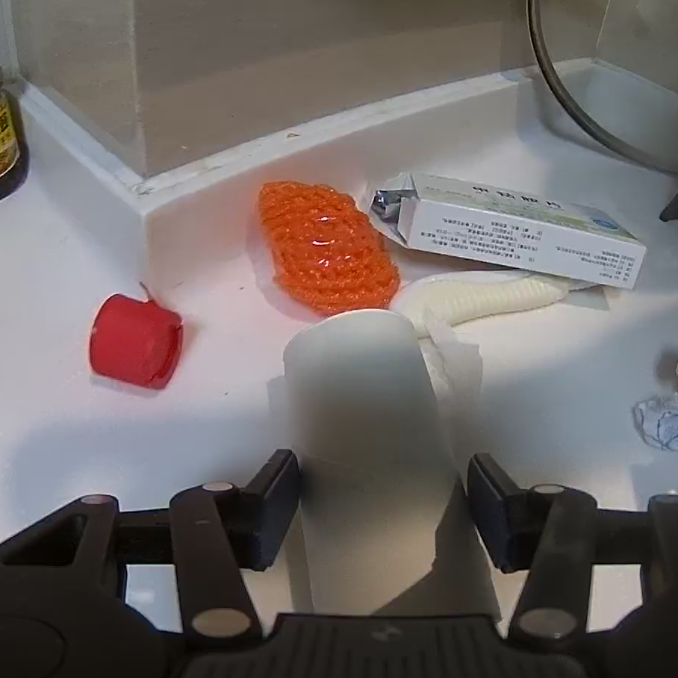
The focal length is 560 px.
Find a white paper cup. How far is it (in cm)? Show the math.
Pixel: (364, 394)
Opposite edges: (303, 480), (452, 459)
Size in the image = √((452 - 303)² + (480 - 459)²) = 150 px
Physical size ≈ 4.1 cm
Depth = focal length · physical size / size in the image = 560 · 4.1 / 150 = 15.3 cm
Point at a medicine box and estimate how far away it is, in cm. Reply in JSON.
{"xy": [520, 230], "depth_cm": 25.5}
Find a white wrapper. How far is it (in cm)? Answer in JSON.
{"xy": [482, 301], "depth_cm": 26.2}
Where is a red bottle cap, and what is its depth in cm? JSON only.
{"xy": [137, 342], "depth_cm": 19.5}
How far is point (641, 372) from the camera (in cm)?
25.6
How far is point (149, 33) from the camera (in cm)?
17.5
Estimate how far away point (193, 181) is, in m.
0.223
